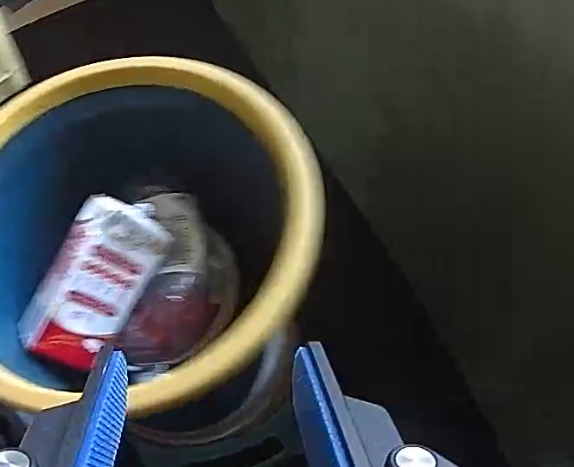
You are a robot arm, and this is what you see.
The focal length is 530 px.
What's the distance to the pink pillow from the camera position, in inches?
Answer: not in view
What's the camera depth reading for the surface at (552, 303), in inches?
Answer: 19.7 inches
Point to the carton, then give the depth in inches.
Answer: (95, 282), 12.1 inches
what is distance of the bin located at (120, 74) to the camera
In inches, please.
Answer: 12.5 inches
